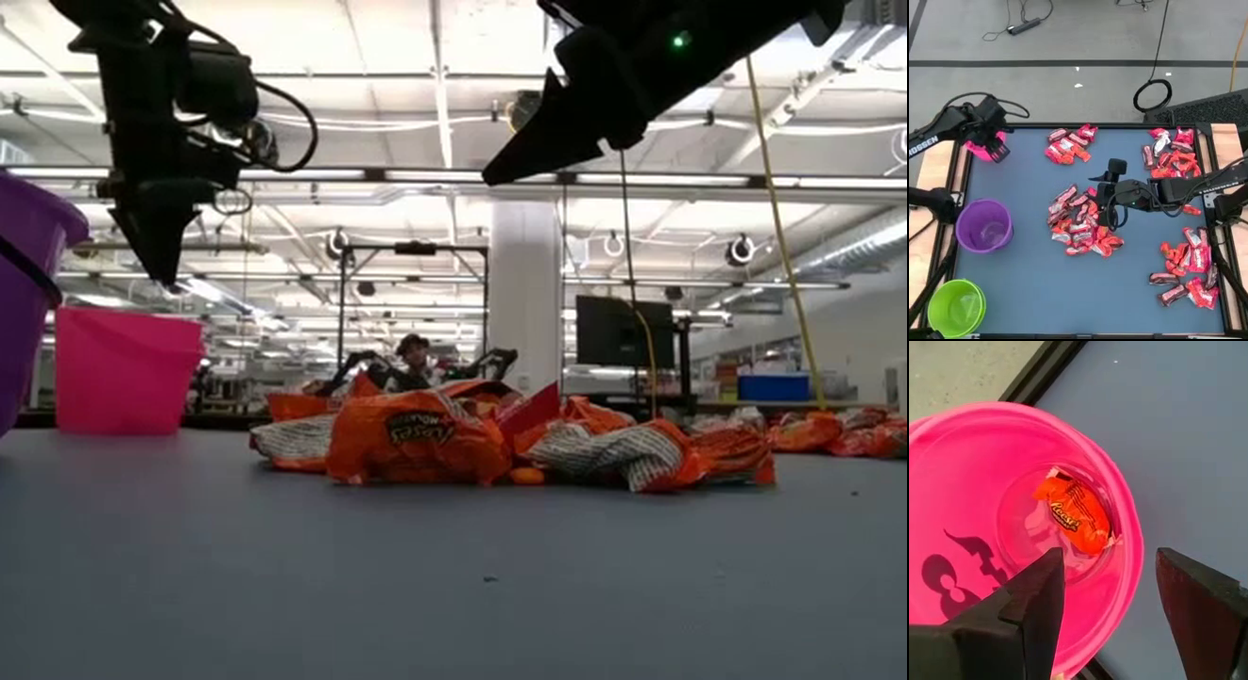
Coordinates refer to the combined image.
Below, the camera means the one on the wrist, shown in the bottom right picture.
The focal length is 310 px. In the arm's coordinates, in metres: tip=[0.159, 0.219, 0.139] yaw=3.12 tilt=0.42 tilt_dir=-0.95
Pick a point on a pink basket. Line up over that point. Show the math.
Pink basket: pixel (958, 510)
Where the gripper would land: (1124, 553)
Gap right in the image ≈ -0.127 m
Gap up in the image ≈ 0.019 m
Image right, in the arm's axes = (cos(yaw), sin(yaw)) = (cos(3.12), sin(3.12)) = (-1.000, 0.022)
Image up, in the arm's axes = (-sin(yaw), cos(yaw)) = (-0.022, -1.000)
Move = gap right · image right + gap up · image up = -0.127 · (-1.000, 0.022) + 0.019 · (-0.022, -1.000) = (0.127, -0.022) m
New position = tip + move = (0.159, 0.219) + (0.127, -0.022) = (0.286, 0.197) m
Length of the move = √(0.127² + (-0.022)²) = 0.129 m
Lined up already (within 0.02 m)? 0.129 ≥ 0.02, so no
